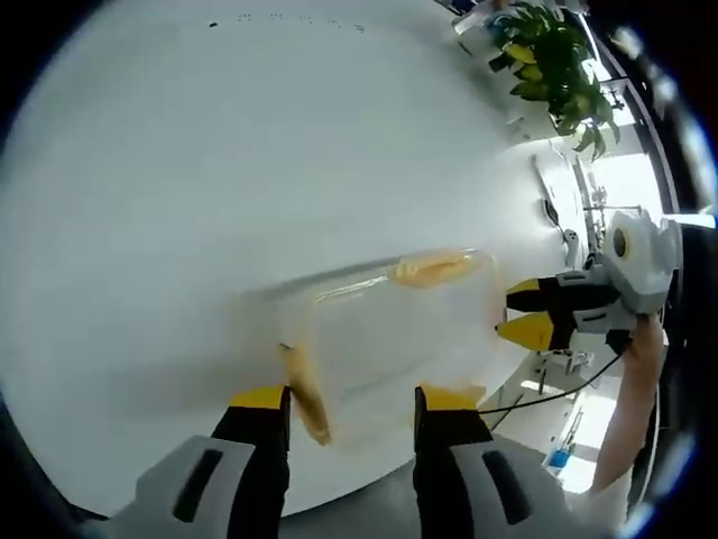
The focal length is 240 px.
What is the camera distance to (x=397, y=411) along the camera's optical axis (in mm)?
222

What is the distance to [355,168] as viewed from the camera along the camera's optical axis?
19.9 cm

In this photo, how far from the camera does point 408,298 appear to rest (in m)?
0.225

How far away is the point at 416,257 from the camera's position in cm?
22.8

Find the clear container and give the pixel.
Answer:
(394, 338)

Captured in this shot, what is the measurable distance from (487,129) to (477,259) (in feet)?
0.847

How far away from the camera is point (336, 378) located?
19.1 centimetres

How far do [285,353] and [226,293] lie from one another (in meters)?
0.064

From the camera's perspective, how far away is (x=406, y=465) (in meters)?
0.242

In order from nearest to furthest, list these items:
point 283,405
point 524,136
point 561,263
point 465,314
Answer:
1. point 283,405
2. point 465,314
3. point 524,136
4. point 561,263

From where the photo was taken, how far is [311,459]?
0.584 feet

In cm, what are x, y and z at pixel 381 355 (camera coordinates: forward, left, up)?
(21.1, -2.2, -7.3)

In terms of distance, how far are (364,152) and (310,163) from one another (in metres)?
0.056

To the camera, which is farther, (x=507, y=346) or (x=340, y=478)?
(x=507, y=346)

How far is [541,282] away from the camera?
0.580ft

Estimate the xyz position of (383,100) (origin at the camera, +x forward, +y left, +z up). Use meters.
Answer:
(0.215, -0.029, 0.200)

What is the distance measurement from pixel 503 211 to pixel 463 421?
1.149ft

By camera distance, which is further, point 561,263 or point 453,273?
point 561,263
